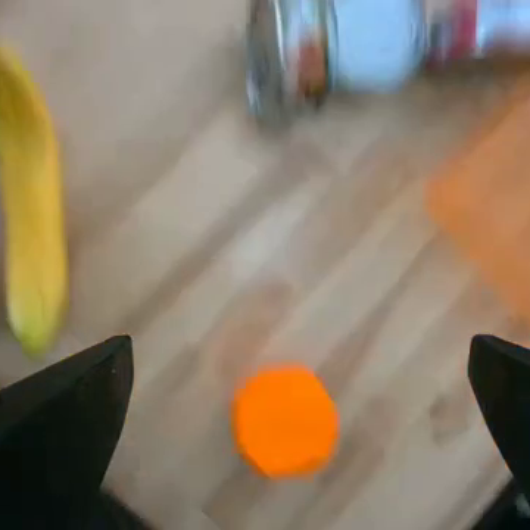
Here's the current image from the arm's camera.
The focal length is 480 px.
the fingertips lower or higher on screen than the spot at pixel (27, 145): Lower.
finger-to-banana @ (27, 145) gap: 251 millimeters.
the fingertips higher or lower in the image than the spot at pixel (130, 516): Higher.
